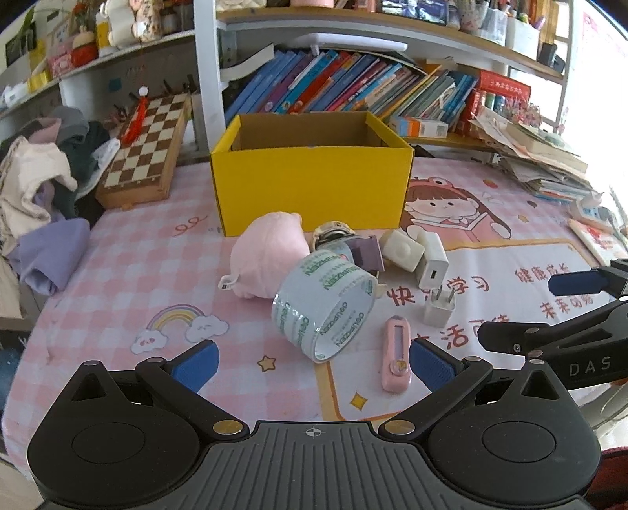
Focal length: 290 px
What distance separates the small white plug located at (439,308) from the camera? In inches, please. Approximately 10.2 in.
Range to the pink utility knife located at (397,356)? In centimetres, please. The camera is 23.3 cm from the pink utility knife located at (397,356).
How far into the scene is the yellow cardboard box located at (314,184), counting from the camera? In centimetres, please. It's roughly 33.8 cm from the lens.
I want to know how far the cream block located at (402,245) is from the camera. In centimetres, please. About 28.8 cm from the camera.
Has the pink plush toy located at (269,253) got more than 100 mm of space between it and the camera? yep
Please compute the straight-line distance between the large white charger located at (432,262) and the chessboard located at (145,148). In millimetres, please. About 521 mm, straight-line.
